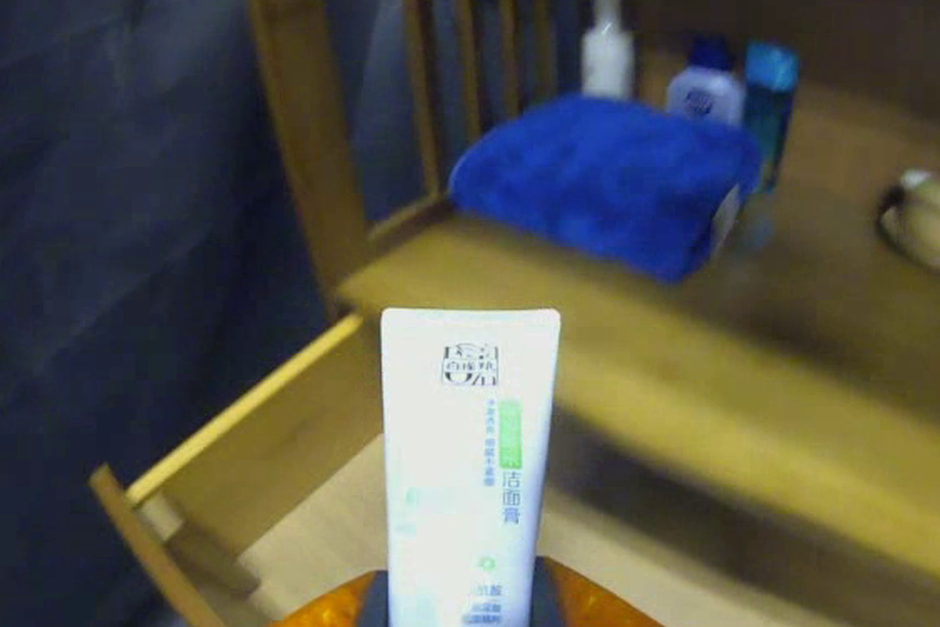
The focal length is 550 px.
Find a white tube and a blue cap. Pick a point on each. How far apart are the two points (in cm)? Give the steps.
White tube: pixel (469, 359), depth: about 12.0 cm
Blue cap: pixel (772, 62), depth: about 41.5 cm
Gap in the image plane: about 48.2 cm
Depth gap = 41.5 - 12.0 = 29.5 cm
Distance = sqrt(gap in the image plane^2 + depth gap^2) = sqrt(48.2^2 + 29.5^2) = 56.5 cm
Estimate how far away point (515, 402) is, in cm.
11.9
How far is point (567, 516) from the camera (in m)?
0.370
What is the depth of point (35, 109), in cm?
36.4
